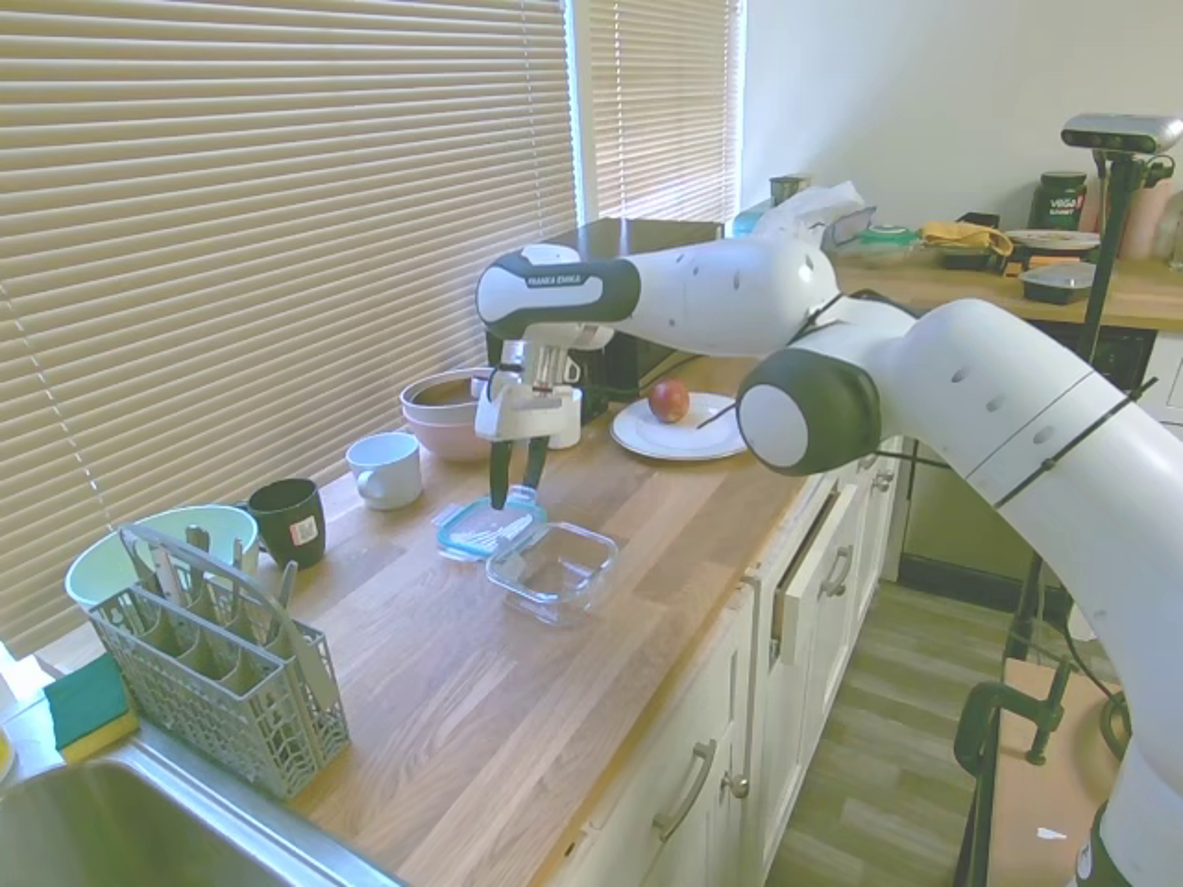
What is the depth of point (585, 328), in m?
0.87
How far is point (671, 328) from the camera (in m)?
0.70
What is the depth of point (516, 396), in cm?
94.1
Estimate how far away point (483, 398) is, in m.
0.91
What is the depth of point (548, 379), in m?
0.96
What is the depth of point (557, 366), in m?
0.96
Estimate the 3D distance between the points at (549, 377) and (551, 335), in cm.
11.1
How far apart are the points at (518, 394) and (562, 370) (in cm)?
7.5
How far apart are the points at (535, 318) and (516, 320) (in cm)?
3.0
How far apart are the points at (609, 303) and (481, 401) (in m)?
0.27
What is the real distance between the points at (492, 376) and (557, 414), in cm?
16.2
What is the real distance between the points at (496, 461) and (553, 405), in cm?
12.6
